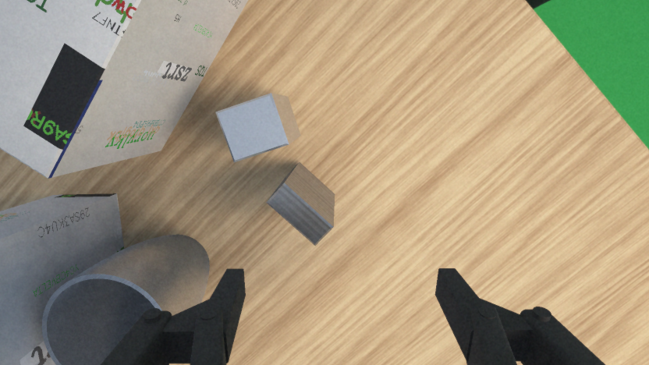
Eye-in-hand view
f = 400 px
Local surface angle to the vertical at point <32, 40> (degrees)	90
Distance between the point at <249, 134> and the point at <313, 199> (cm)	3.7
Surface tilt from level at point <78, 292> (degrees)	89
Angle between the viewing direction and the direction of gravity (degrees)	11
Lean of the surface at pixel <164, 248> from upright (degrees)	6
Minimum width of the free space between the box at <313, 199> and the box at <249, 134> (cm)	1.3
